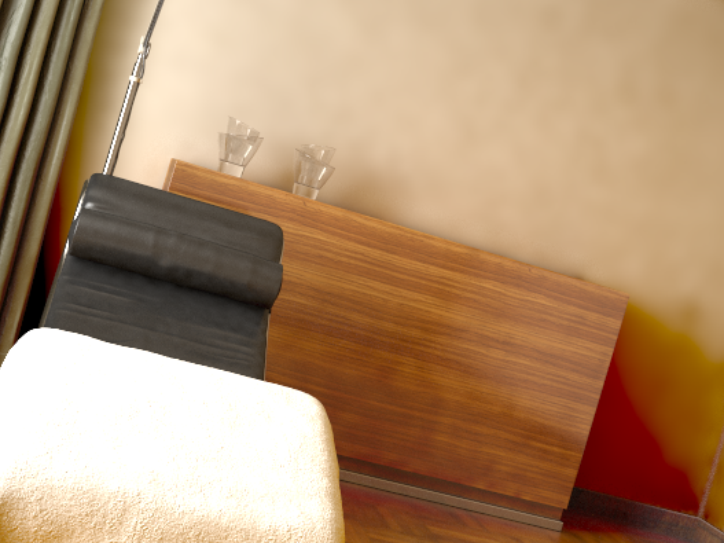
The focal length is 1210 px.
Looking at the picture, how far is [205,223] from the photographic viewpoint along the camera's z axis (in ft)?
11.3

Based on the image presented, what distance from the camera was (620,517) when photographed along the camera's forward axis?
4.90 meters

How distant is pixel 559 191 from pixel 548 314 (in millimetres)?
639

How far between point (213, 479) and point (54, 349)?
1.38 ft

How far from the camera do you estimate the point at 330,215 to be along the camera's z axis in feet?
13.4

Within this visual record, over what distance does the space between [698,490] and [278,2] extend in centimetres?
259

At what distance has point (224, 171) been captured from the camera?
13.6 ft

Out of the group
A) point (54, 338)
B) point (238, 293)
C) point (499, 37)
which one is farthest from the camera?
point (499, 37)

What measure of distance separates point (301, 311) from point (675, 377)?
66.8 inches

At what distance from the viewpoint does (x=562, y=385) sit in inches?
170

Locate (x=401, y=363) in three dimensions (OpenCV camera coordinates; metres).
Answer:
(0.14, 0.32, 4.20)

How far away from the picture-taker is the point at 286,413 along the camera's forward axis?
2335 mm

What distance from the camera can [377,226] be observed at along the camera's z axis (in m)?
4.14

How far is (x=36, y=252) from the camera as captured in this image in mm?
4114

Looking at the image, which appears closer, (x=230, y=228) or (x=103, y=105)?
(x=230, y=228)

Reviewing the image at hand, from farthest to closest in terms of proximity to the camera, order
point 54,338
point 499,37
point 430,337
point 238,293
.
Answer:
point 499,37
point 430,337
point 238,293
point 54,338

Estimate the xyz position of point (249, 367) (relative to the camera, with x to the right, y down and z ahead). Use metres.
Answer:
(-0.29, 0.25, 3.18)

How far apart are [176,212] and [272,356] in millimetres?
845

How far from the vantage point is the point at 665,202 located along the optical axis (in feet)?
15.8

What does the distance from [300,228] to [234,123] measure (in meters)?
0.43

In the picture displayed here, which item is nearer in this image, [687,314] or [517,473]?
[517,473]

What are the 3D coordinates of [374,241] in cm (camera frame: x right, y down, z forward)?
(4, -10, 414)

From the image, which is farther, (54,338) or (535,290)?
(535,290)
